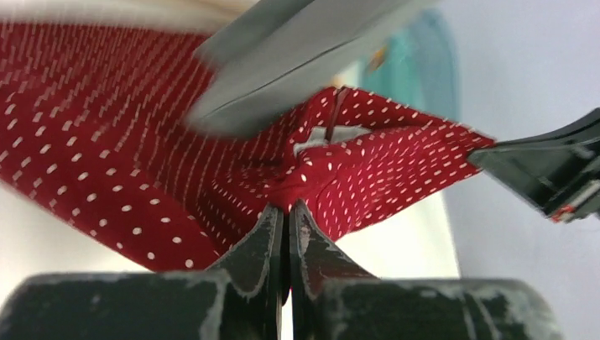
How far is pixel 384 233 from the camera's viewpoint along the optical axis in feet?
2.079

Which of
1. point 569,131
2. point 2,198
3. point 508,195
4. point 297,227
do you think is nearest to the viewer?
point 297,227

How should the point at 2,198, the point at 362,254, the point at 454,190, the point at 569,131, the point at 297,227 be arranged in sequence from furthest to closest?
1. the point at 454,190
2. the point at 362,254
3. the point at 569,131
4. the point at 2,198
5. the point at 297,227

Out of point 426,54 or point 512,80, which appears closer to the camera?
point 512,80

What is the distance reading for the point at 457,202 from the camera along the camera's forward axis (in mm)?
870

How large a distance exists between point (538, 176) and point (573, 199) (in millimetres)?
33

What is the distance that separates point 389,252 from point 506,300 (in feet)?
2.065

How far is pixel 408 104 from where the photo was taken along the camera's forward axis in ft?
2.627

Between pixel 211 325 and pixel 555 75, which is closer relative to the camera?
pixel 211 325

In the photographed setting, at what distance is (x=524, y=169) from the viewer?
34.0cm

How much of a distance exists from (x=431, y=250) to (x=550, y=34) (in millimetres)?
496

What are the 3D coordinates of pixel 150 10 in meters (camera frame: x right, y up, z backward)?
(-0.171, 0.182, -0.403)

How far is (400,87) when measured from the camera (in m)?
0.791

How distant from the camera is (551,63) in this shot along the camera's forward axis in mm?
725

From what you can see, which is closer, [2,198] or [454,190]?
[2,198]

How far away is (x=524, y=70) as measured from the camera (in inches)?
29.95

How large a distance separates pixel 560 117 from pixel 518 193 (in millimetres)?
498

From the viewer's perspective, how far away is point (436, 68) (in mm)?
830

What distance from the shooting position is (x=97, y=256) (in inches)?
12.57

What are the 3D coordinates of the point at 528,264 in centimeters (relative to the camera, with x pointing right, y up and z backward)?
(48.0, -19.8, -77.3)

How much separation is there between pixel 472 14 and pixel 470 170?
2.084ft

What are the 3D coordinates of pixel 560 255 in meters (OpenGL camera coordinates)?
(0.518, -0.170, -0.732)

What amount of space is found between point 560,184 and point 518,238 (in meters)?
0.525
